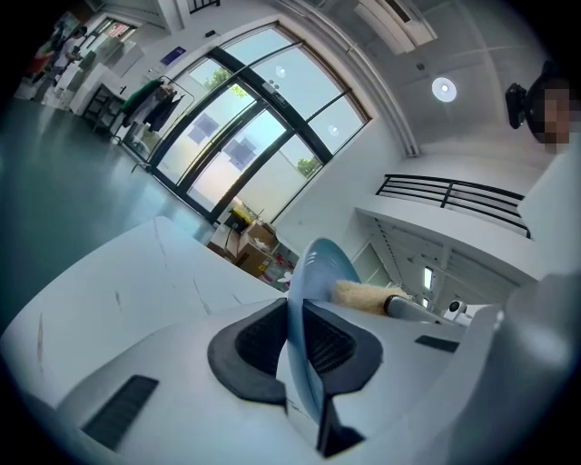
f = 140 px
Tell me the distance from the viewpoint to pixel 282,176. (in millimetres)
Roughly 2604 millimetres

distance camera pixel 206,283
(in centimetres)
Roughly 31.4 centimetres

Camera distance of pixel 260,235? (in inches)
Roughly 85.3 inches

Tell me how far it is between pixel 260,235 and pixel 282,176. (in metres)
Roughly 1.280 metres

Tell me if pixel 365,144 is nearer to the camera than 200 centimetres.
Nope

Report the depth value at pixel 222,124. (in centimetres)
Roughly 192.4 centimetres

